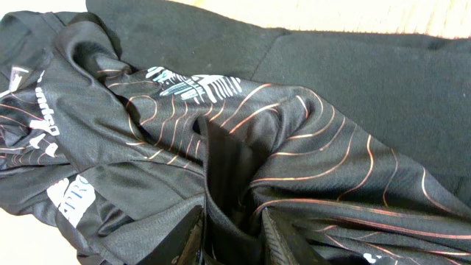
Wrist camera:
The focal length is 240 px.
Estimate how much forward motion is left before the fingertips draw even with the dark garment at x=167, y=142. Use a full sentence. Measured along the approach axis, the fingertips are short of the dark garment at x=167, y=142 by 70mm.
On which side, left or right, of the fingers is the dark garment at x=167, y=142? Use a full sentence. Measured against the claw, the dark garment at x=167, y=142 lies left.
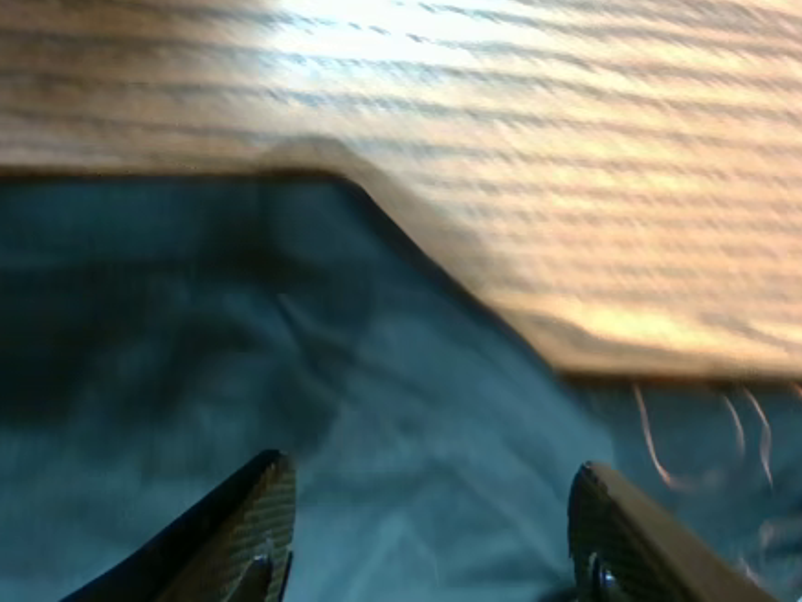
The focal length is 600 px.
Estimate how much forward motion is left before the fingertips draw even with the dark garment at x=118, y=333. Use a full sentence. Measured along the approach axis, the fingertips are short of the dark garment by 29mm.
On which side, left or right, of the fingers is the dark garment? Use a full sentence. Measured against the claw, the dark garment lies left.
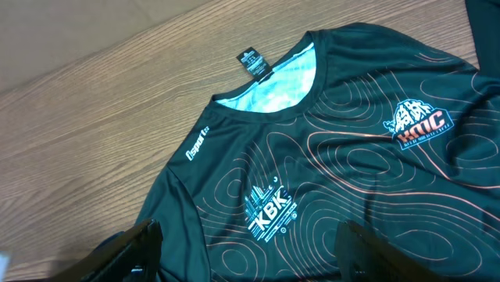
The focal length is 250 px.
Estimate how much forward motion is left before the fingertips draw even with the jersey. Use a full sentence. Measured along the approach axis, the fingertips are short of the jersey by 231mm.
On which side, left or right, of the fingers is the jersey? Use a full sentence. Measured against the claw, the jersey lies right.
